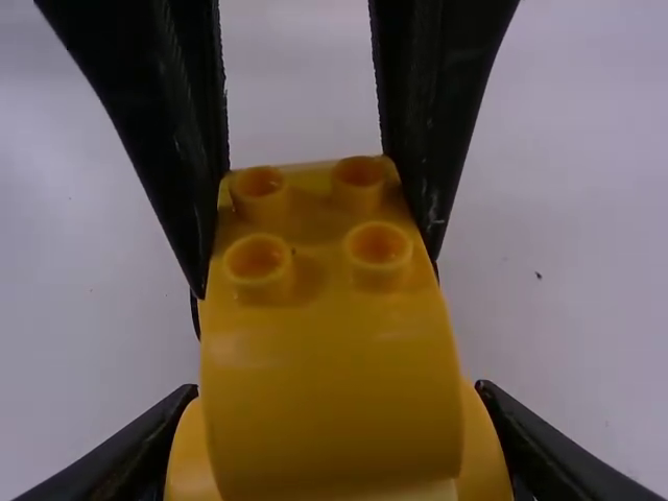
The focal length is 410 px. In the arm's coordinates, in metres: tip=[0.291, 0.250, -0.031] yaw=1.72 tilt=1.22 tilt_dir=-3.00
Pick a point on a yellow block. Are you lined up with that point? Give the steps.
Yellow block: pixel (332, 386)
Going straight down, the gripper lands at: (338, 405)
Gap right in the picture ≈ -0.001 m
Gap up in the picture ≈ -0.016 m (as if seen from straight overhead; perspective puts the point's pixel above the landing spot)
Picture right, in the arm's axes = (cos(yaw), sin(yaw)) = (cos(1.72), sin(1.72)) = (-0.149, 0.989)
Picture up, in the arm's axes = (-sin(yaw), cos(yaw)) = (-0.989, -0.149)
Move = gap right × picture right + gap up × picture up = -0.001 × (-0.149, 0.989) + (-0.016) × (-0.989, -0.149) = (0.016, 0.001) m
New position = tip + move = (0.291, 0.250) + (0.016, 0.001) = (0.307, 0.251) m
Distance to move = √(0.016² + 0.001²) = 0.016 m
Lined up (within 0.02 m)? 0.016 < 0.02, so yes
